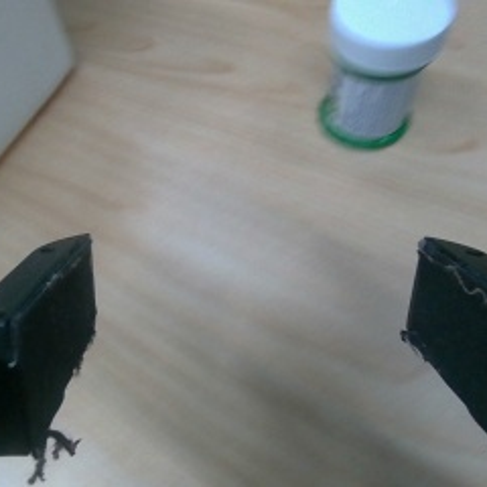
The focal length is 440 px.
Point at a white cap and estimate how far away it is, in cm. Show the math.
Location: (390, 33)
Opposite edges: (331, 37), (445, 37)
Size in pixels = 445 - 331 = 114 px
Physical size ≈ 3.6 cm
Depth = focal length × physical size / size in pixels = 440 × 3.6 / 114 = 13.9 cm
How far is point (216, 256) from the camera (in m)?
0.174
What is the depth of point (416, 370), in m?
0.146
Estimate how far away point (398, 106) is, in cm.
17.2
